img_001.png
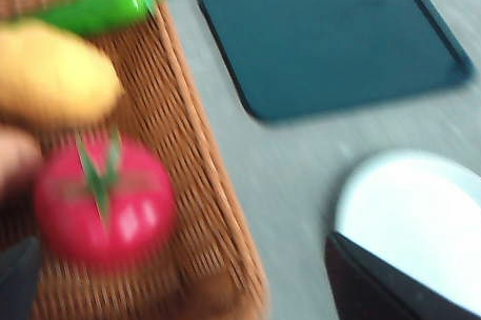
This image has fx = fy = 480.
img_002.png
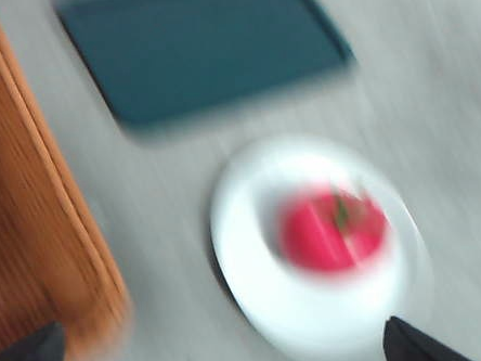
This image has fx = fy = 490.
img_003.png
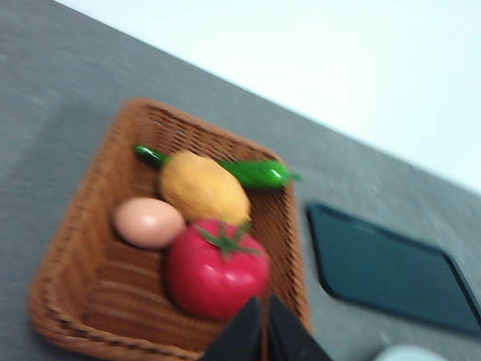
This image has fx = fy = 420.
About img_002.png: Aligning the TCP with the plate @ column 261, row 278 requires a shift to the right.
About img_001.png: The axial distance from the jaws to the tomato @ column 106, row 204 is 127 mm.
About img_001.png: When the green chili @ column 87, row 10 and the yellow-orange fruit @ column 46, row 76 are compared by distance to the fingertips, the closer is the yellow-orange fruit.
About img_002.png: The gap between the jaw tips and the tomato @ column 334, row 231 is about 246 mm.
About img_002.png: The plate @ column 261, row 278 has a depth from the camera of 385 mm.
